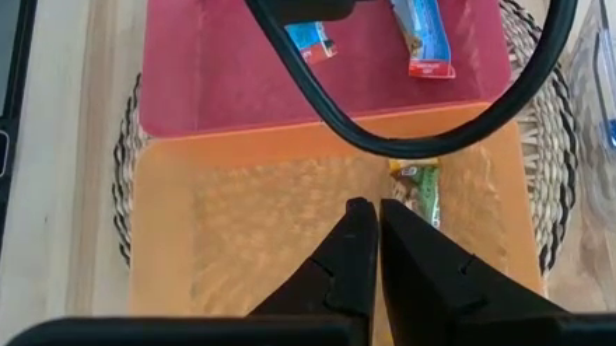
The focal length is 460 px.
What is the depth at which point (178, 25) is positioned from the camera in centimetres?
38.4

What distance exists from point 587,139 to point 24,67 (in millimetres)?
510

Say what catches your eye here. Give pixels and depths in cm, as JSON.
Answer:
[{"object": "orange bin", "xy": [248, 219], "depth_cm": 36.8}, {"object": "green-wrapped bar", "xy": [417, 189], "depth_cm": 31.3}]

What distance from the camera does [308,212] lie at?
35.5cm

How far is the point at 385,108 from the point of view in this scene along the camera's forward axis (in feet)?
1.165

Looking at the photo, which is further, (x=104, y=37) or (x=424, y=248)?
(x=104, y=37)

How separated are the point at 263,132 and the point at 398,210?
0.712 ft

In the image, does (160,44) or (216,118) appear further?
(216,118)

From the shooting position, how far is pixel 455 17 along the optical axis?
0.355 meters

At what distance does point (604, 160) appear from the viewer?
0.307 metres

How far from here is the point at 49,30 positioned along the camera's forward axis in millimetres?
467

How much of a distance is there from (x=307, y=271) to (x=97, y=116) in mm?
412

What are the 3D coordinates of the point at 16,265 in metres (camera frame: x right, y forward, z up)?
(-0.252, 0.418, -0.079)

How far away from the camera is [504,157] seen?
0.273 m

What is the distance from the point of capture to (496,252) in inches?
12.37

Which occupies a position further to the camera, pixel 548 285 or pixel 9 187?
pixel 9 187

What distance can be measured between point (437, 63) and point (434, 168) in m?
0.080

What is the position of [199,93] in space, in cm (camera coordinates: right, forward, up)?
(-9.3, 40.0, 7.0)
